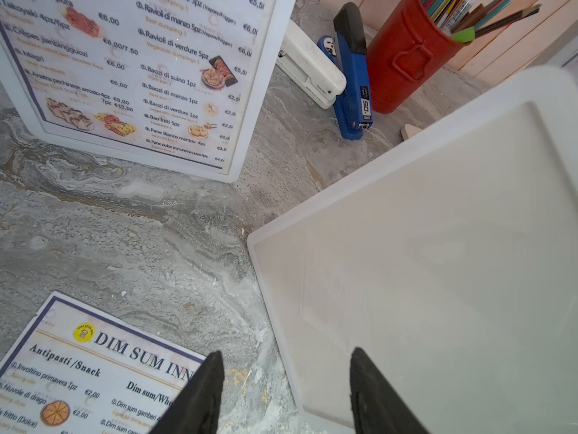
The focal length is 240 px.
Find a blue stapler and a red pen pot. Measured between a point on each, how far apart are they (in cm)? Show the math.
Blue stapler: at (344, 47), depth ≈ 30.7 cm
Red pen pot: at (411, 49), depth ≈ 27.8 cm
Difference in the image plane ≈ 7.4 cm
Depth difference = 30.7 − 27.8 = 2.9 cm
Total distance = √(difference in the image plane² + depth difference²) = √(7.4² + 2.9²) = 7.9 cm
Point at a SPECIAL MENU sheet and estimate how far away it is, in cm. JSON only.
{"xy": [137, 73], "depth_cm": 16.0}
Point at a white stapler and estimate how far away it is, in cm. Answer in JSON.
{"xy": [303, 60], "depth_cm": 29.0}
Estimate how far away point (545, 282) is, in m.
0.09
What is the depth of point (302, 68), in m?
0.30
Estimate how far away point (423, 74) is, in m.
0.30
